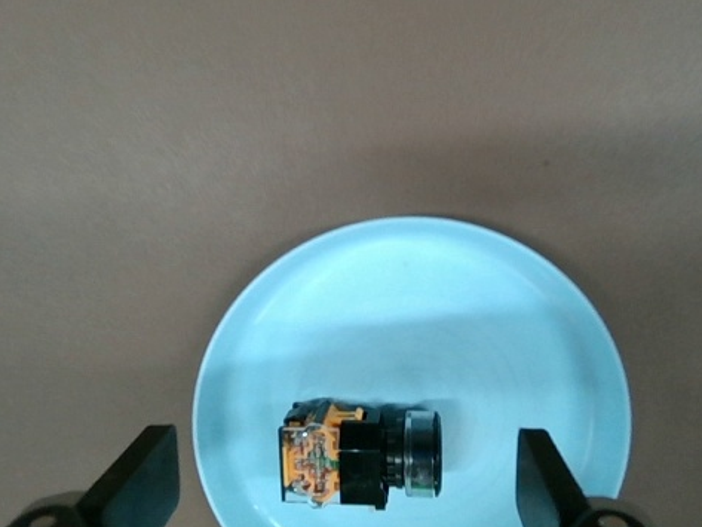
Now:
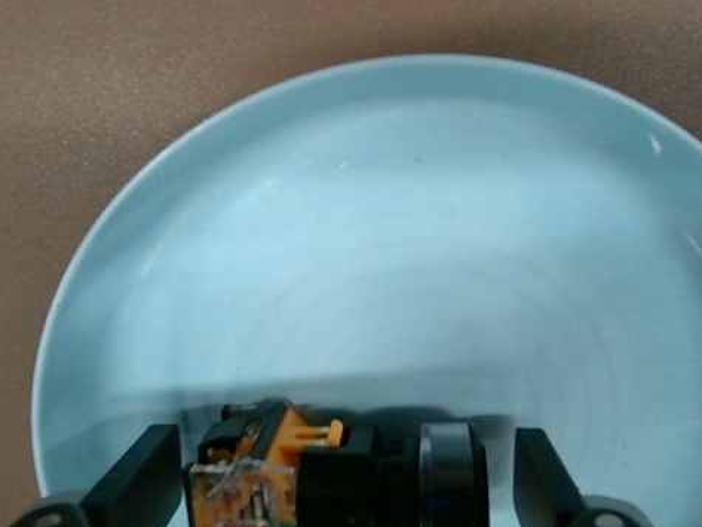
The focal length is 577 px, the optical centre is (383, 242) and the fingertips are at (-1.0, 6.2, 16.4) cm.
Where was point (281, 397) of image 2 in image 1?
[327, 396]
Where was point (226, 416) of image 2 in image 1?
[296, 406]
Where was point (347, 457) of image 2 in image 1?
[366, 425]
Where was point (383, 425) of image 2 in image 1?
[385, 411]
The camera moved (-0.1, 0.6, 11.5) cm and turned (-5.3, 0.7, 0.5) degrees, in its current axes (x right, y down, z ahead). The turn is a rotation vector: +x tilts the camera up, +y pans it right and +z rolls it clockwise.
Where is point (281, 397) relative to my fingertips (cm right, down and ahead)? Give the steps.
Same point in image 1: (327, 396)
Lens distortion: small
Corrected for the turn = (327, 396) rotated by (5.3, -0.7, -0.5) degrees = (322, 341)
Disparity in y = 341 - 397 = -56 px
Pixels from centre = 341 - 242 = 99 px
Depth = (focal length * move down - pixels from centre * move ahead) / disparity = (577 * 0.6 - 99 * 11.5) / (-56) = (346.2 - 1138.5) / (-56) = -792.3 / (-56) = 14.1 cm
Right of the camera = (x - centre x) * depth / focal length = (281 - 383) * 14.1 / 577 = -2.5 cm
Down from the camera = (y - centre y) * depth / focal length = (397 - 242) * 14.1 / 577 = 3.8 cm
From the fingertips = (right, down, depth) - fingertips = (-2.5, 3.8, 14.1) - (-1.0, 6.2, 16.4) = (-1.5, -2.4, -2.3) cm
Is that point where the fingertips would close? no
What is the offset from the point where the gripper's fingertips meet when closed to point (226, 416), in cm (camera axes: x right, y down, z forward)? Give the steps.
Same point in image 1: (296, 406)
Lens distortion: small
Corrected for the turn = (296, 406) rotated by (5.3, -0.7, -0.5) degrees = (292, 351)
Disparity in x = 292 - 226 = 66 px
Pixels from centre = 292 - 383 = -91 px
Depth = (focal length * move right - pixels from centre * move ahead) / disparity = (577 * (-0.1) - (-91) * 11.5) / 66 = (-57.7 - (-1046.5)) / 66 = 988.8 / 66 = 15.0 cm
Right of the camera = (x - centre x) * depth / focal length = (226 - 383) * 15.0 / 577 = -4.1 cm
Down from the camera = (y - centre y) * depth / focal length = (416 - 242) * 15.0 / 577 = 4.5 cm
From the fingertips = (right, down, depth) - fingertips = (-4.1, 4.5, 15.0) - (-1.0, 6.2, 16.4) = (-3.1, -1.7, -1.4) cm
Is that point where the fingertips would close? no
